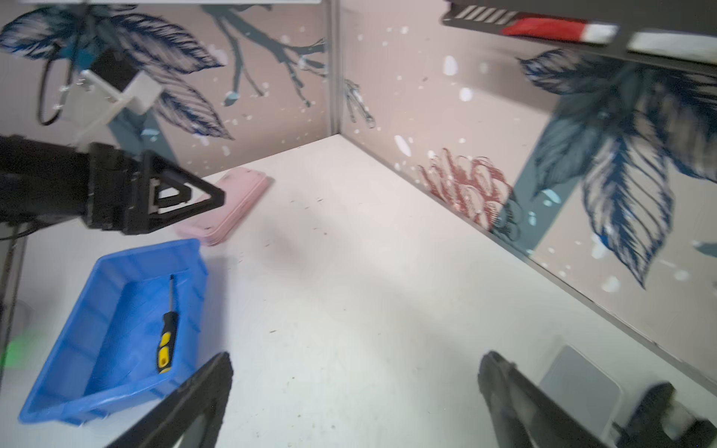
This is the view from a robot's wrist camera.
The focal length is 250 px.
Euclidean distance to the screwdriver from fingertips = 0.325 meters
